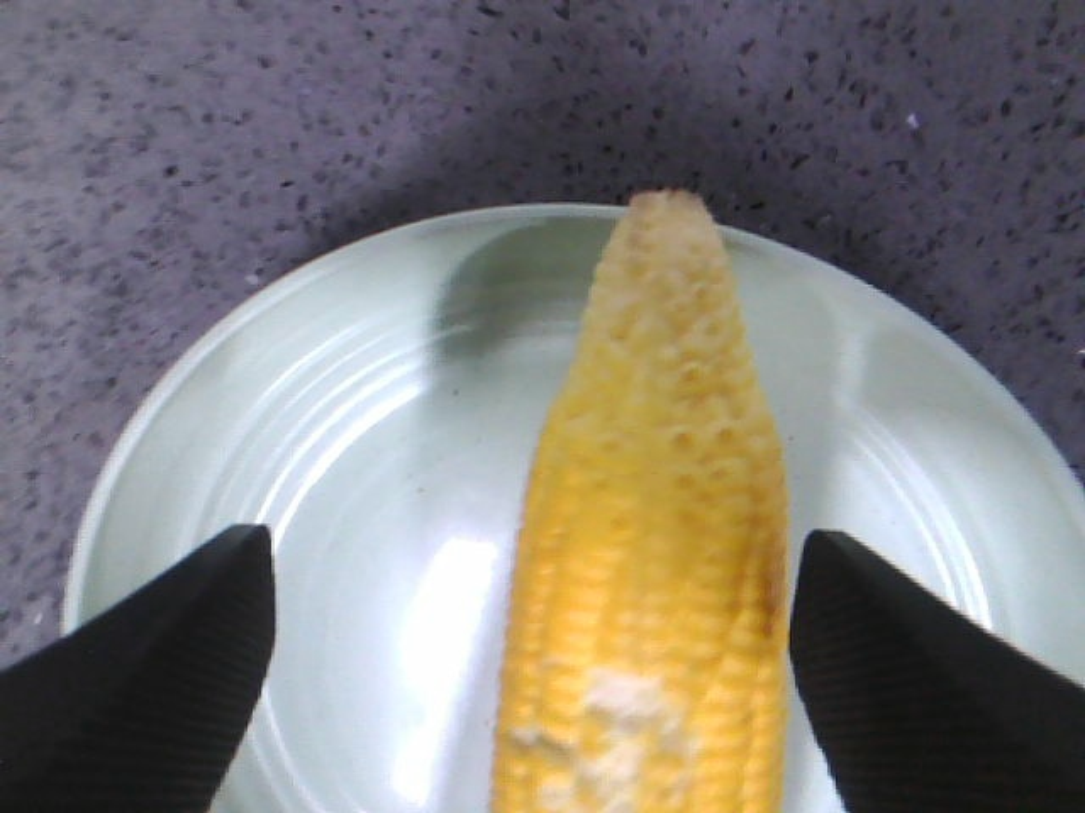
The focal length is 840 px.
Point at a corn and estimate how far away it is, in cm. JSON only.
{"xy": [641, 669], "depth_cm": 9.8}
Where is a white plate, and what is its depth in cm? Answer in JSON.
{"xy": [360, 410], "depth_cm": 16.2}
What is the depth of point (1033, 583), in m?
0.144
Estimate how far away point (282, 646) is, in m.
0.175
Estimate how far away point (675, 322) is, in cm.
10.7
